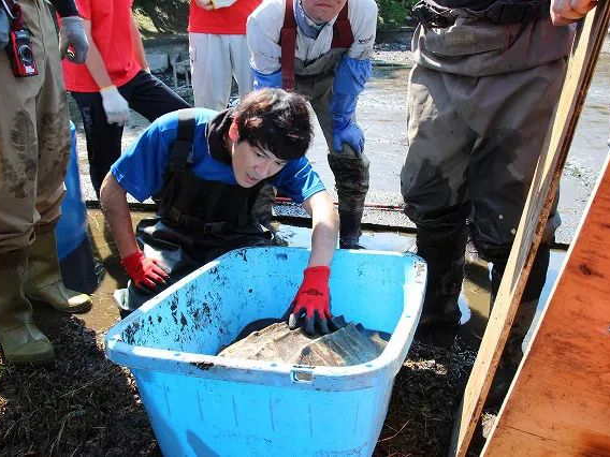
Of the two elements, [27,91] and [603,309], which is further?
[27,91]

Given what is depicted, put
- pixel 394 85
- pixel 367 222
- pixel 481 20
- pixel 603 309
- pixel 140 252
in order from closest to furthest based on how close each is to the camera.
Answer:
pixel 603 309, pixel 481 20, pixel 140 252, pixel 367 222, pixel 394 85

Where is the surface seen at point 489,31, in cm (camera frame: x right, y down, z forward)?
(59, -63, 196)

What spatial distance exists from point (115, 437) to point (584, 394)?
4.55ft

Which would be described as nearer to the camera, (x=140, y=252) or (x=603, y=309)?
(x=603, y=309)

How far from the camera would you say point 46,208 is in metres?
2.60

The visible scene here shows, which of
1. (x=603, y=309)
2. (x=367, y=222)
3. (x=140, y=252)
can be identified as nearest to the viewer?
(x=603, y=309)

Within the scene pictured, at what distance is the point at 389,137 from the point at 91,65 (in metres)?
3.23

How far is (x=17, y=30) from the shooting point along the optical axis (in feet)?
6.91

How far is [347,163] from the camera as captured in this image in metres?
3.17

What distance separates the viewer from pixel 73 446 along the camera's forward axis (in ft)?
6.24

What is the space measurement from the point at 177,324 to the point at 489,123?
4.02 feet

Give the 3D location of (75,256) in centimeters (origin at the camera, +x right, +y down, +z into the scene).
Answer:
(-121, 15, 321)

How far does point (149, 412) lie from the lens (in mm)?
1683

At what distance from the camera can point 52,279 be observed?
108 inches

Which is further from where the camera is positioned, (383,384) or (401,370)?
(401,370)

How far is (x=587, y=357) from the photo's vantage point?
4.60 feet

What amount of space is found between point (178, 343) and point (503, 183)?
1187 mm

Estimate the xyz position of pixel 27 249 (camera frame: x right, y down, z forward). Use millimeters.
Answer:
(-1043, 79, 2282)

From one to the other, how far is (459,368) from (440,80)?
1.07 m

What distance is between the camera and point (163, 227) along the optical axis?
2.53 metres

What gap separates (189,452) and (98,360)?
0.80 meters

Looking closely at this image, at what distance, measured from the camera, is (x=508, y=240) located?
2.03 metres
